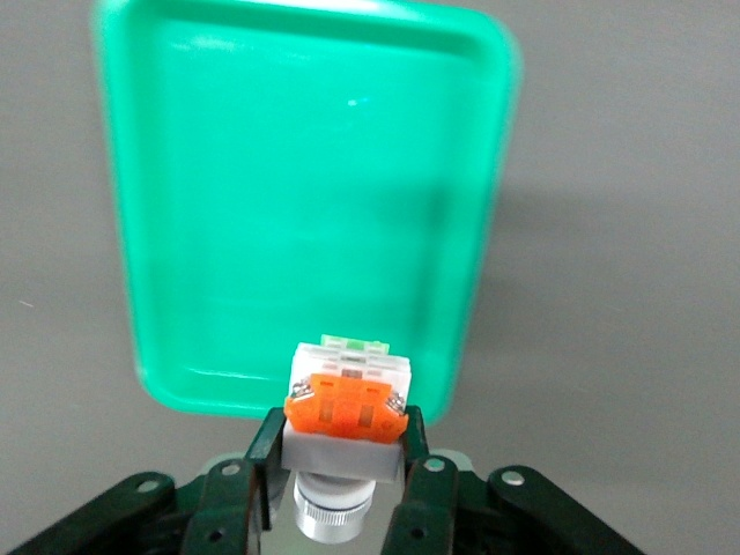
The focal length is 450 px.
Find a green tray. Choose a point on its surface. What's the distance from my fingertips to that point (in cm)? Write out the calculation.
Where the fingertips would meet: at (345, 451), depth ≈ 16.4 cm
Green tray: at (306, 149), depth ≈ 33.5 cm
Ahead = object depth − fingertip depth = 33.5 − 16.4 = 17.1 cm
Right of the fingertips ≈ -3.9 cm
Down from the fingertips ≈ -16.2 cm
Straight-line distance = √(ahead² + right² + down²) = √(17.1² + (-3.9)² + (-16.2)²) = 23.9 cm
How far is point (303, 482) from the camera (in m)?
0.148
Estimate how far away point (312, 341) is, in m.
0.402
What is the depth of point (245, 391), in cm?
40.8
